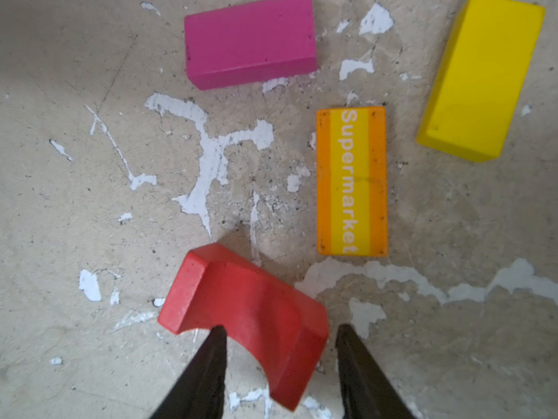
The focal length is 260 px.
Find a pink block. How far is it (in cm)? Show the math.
Location: (250, 42)
Edges: (185, 54), (314, 30)
Size in the image = √((314 - 185)² + (54 - 30)²) = 131 px
Actual size ≈ 5.9 cm
Depth = focal length × actual size / size in the image = 260 × 5.9 / 131 = 11.7 cm
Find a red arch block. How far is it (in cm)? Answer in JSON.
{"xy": [224, 291], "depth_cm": 10.8}
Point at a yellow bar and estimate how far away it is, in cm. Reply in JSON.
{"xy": [472, 102], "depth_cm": 10.3}
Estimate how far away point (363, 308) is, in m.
0.119
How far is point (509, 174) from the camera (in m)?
0.112
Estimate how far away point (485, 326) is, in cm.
11.1
